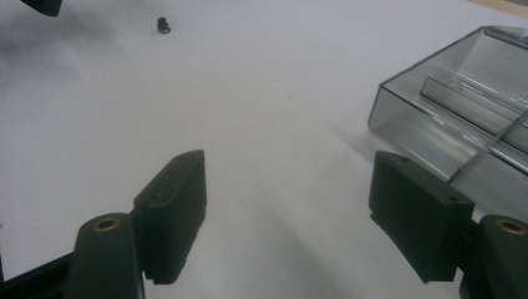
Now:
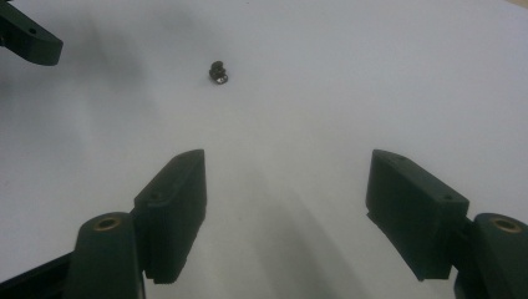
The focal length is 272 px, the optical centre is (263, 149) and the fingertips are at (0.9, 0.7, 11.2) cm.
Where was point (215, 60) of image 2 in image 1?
[160, 16]
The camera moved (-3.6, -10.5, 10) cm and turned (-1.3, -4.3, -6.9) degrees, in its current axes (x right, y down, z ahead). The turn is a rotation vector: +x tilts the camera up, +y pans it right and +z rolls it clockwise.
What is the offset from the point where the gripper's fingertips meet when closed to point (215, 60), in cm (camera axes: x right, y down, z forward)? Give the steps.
Match in image 1: (160, 16)
Lens distortion: small
With the camera's turn undone = (160, 16) rotated by (1.3, 4.3, 6.9) degrees = (198, 1)
Shift in y = 1 - 60 = -59 px
Pixels from centre = 1 - 149 = -148 px
Depth = (focal length · move down - pixels from centre · move ahead) / shift = (272 · (-10.5) - (-148) · 10) / (-59) = (-2856 - (-1480)) / (-59) = -1376 / (-59) = 23.3 cm
Right of the camera = (x - centre x) · depth / focal length = (215 - 263) · 23.3 / 272 = -4.1 cm
Down from the camera = (y - centre y) · depth / focal length = (60 - 149) · 23.3 / 272 = -7.6 cm
From the fingertips = (right, down, depth) - fingertips = (-4.1, -7.6, 23.3) - (0.9, 0.7, 11.2) = (-5.0, -8.3, 12.1) cm
Is that point where the fingertips would close? no
